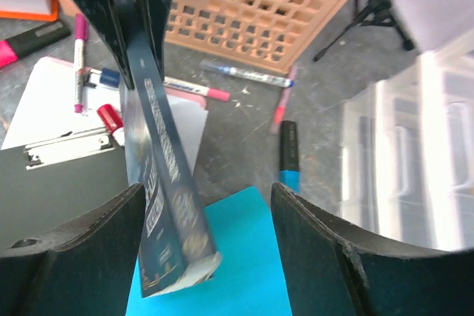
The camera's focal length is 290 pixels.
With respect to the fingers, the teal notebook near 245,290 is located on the right.
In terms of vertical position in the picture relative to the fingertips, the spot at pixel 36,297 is further down.
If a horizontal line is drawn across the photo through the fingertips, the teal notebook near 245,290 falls below it.
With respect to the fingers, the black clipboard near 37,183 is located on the left.
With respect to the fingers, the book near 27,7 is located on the left.
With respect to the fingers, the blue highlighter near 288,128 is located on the right.
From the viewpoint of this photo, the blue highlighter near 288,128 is 40.0 cm away.
